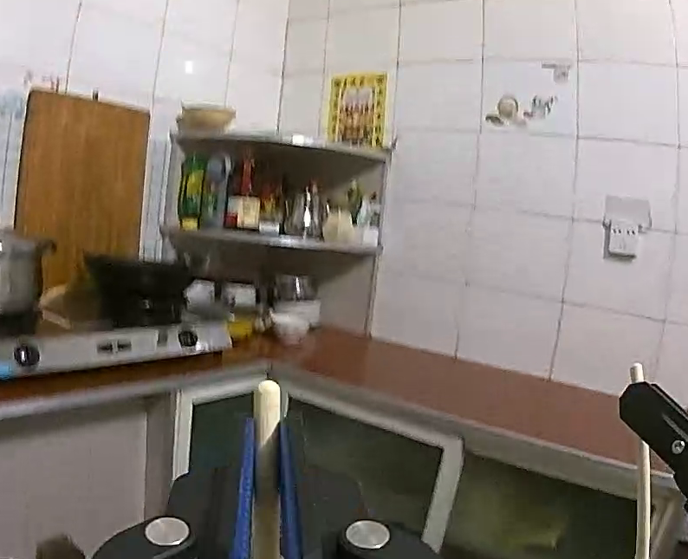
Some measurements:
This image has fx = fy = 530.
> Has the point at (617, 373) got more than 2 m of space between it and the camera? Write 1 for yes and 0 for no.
0
